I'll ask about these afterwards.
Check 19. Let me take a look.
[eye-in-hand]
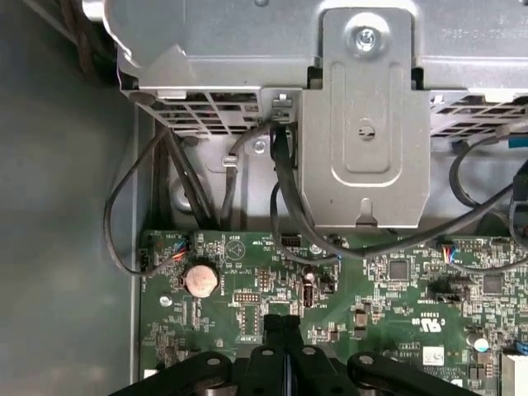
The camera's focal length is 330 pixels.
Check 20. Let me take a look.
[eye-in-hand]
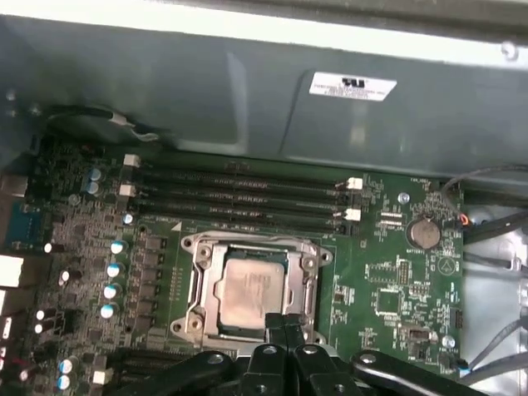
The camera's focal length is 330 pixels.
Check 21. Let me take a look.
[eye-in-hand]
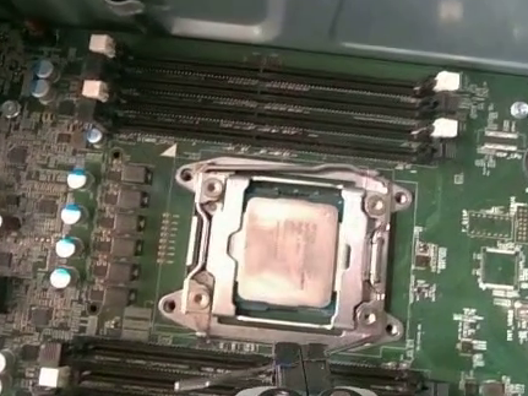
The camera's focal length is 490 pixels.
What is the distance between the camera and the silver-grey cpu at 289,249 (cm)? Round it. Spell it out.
twenty centimetres
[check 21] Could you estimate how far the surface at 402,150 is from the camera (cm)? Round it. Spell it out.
twenty-one centimetres
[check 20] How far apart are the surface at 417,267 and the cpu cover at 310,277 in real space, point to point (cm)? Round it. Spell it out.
eight centimetres
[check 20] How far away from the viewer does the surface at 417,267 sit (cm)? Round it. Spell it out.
twenty-three centimetres
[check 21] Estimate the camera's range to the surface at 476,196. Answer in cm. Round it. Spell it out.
twenty-one centimetres
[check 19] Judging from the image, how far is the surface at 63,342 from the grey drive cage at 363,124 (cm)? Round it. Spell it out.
fifteen centimetres
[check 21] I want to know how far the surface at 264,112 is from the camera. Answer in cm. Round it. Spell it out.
twenty-one centimetres
